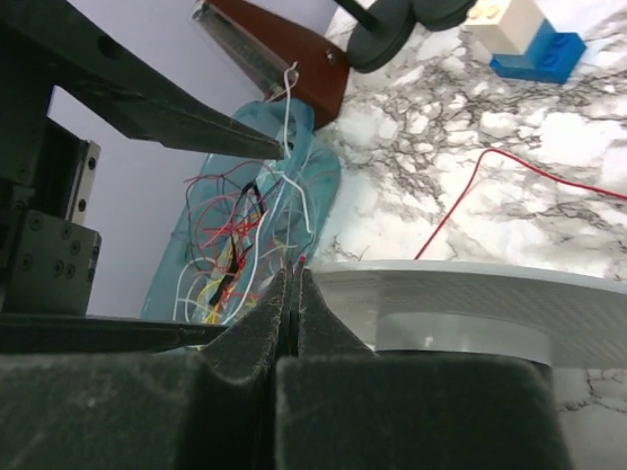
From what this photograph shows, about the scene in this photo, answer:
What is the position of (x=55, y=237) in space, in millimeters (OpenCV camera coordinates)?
(-102, 1, 174)

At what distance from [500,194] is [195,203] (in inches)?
16.82

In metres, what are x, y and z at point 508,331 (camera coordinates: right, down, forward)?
(0.072, 0.036, 0.164)

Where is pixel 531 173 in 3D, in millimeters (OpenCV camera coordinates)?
(163, -46, 328)

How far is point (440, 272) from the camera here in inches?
5.24

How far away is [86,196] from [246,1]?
404 mm

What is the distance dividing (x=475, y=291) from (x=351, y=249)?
0.315 meters

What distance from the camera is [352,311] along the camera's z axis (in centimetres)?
18.8

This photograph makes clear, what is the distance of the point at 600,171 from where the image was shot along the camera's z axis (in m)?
0.289

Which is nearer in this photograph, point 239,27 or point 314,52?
point 239,27

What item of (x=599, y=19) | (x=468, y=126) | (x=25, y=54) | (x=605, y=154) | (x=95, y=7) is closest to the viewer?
(x=25, y=54)

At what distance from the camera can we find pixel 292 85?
53.2 cm

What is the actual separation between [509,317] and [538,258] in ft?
0.548

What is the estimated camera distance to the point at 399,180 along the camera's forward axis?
43.7 cm

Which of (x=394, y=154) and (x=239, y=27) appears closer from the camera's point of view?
(x=394, y=154)

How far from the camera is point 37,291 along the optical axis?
16.8 centimetres

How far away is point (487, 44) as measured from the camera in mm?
335

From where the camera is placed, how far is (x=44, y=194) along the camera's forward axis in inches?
7.43

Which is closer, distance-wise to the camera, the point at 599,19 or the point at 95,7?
the point at 599,19

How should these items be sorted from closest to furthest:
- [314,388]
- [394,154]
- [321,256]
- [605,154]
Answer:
[314,388], [605,154], [394,154], [321,256]

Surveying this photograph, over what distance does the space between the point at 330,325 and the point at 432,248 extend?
29.6 centimetres

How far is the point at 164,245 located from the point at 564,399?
0.557m

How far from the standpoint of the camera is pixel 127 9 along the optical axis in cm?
56.7
